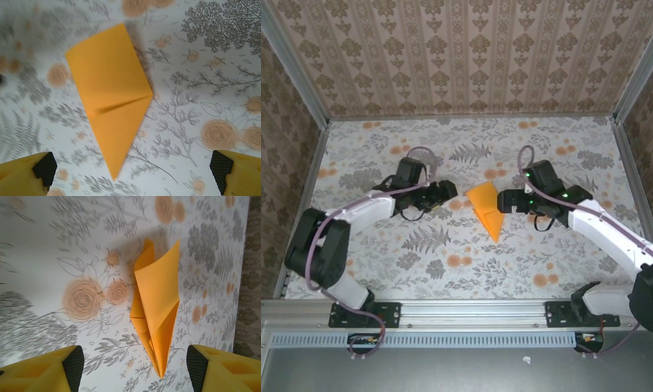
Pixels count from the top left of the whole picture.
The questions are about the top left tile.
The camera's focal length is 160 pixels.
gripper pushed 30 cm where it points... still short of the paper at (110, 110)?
No.
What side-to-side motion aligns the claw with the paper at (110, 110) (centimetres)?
2.8 cm left.
